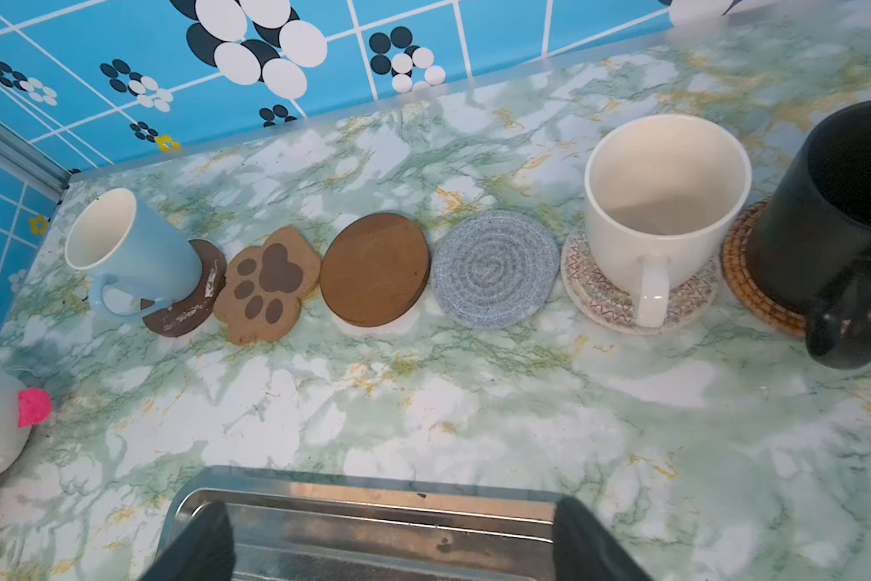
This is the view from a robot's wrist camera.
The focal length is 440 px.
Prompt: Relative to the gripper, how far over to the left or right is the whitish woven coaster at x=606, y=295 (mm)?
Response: 171 millimetres to the right to line up with the whitish woven coaster at x=606, y=295.

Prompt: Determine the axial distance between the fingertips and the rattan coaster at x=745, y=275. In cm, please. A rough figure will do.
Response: About 22 centimetres along the axis.

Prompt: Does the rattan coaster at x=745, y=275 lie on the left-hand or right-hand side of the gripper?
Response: right

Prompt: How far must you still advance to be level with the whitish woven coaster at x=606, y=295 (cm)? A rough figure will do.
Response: Still 23 centimetres.

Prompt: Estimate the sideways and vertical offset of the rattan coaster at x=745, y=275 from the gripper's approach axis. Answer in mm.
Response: The alignment correction needed for the rattan coaster at x=745, y=275 in the gripper's own frame is 256 millimetres to the right and 54 millimetres down.

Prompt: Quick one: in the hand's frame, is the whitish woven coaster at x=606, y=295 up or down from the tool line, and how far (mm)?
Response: For the arm to point straight at the whitish woven coaster at x=606, y=295, its up/down shift in the gripper frame is 78 millimetres down.

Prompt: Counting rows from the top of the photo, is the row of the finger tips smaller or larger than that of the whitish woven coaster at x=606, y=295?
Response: The row number is larger for the finger tips.

